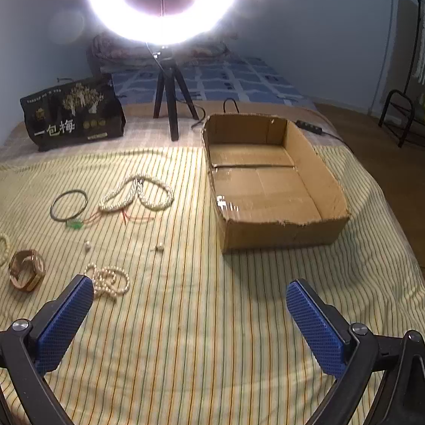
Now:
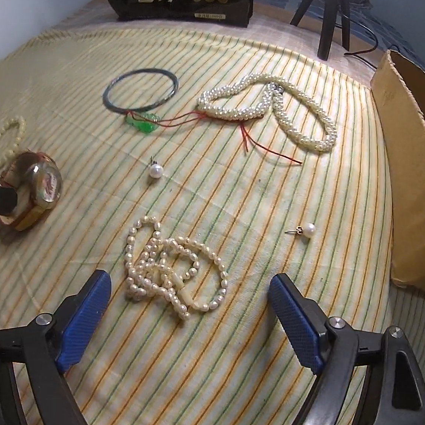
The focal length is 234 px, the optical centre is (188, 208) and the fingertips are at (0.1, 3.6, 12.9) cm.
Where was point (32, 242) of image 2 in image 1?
[38, 295]
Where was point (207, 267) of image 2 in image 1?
[119, 275]
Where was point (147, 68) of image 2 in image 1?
[68, 190]
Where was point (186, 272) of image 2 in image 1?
[111, 280]
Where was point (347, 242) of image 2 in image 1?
[185, 244]
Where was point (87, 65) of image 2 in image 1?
[32, 194]
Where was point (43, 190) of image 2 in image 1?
[38, 266]
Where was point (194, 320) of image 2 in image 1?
[120, 298]
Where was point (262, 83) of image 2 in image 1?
[131, 180]
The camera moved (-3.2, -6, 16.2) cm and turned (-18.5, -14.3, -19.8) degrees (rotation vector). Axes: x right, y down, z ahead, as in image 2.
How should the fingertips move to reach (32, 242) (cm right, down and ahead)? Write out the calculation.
Same point in image 1: (38, 295)
Lens distortion: too large to triangulate
Depth by eye ≈ 13.3 cm
Right of the camera ≈ -10.7 cm
Down from the camera ≈ 2.3 cm
Offset = (right, down, depth) − fingertips = (-10.7, 2.3, 13.3) − (0.1, 3.6, 12.9) = (-10.8, -1.3, 0.4) cm
Between the fingers? no
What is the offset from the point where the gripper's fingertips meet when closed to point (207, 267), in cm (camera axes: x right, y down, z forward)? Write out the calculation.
Same point in image 1: (119, 275)
Lens distortion: small
Without the rotation = (119, 275) rotated by (18.5, 14.3, 19.8) degrees = (175, 182)
Disparity in y = 182 − 267 = -85 px
Pixels from centre = 182 − 208 = -26 px
Depth = (focal length × move down − pixels from centre × move ahead) ÷ disparity = (234 × (-6) − (-26) × 16.2) ÷ (-85) = (-1404 − (-421.2)) ÷ (-85) = -982.8 ÷ (-85) = 11.6 cm
Right of the camera = (x − centre x) × depth ÷ focal length = (207 − 188) × 11.6 ÷ 234 = 0.9 cm
Down from the camera = (y − centre y) × depth ÷ focal length = (267 − 208) × 11.6 ÷ 234 = 2.9 cm
Offset = (right, down, depth) − fingertips = (0.9, 2.9, 11.6) − (0.1, 3.6, 12.9) = (0.8, -0.7, -1.3) cm
Between the fingers? maybe
